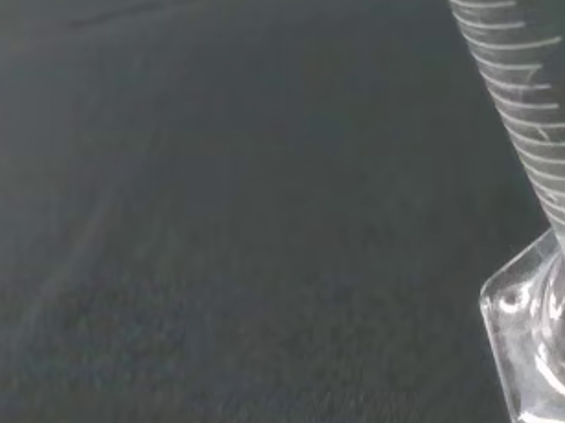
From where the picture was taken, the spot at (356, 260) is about 28.7 centimeters away.
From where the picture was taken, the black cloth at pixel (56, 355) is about 30.0 centimeters away.
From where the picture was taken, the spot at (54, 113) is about 42.9 centimeters away.
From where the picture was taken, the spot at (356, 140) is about 33.3 centimeters away.
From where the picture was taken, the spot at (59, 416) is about 27.8 centimeters away.
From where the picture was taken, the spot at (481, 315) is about 25.5 centimeters away.
